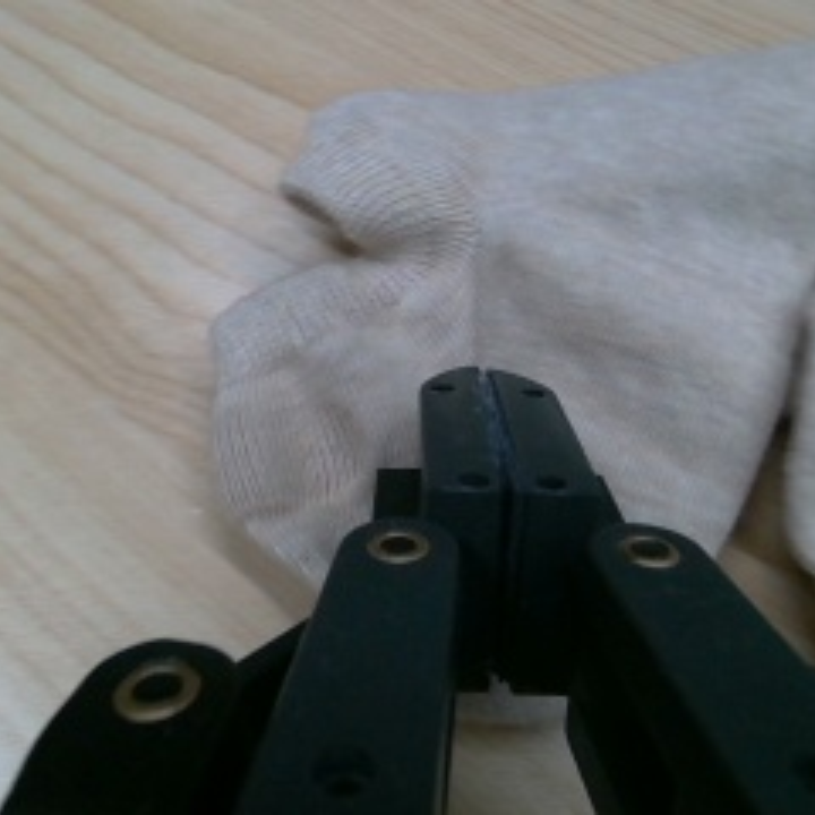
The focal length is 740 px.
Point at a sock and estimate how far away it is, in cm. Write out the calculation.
Position in the image: (592, 225)
Edges: (214, 362), (811, 287)
Span in pixels = sqrt((811 - 214)^2 + (362 - 287)^2) = 602 px
Real span: about 8.3 cm
Depth = focal length * real span / span in pixels = 740 * 8.3 / 602 = 10.2 cm
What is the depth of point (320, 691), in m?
0.054
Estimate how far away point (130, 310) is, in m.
0.122
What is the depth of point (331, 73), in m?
0.151
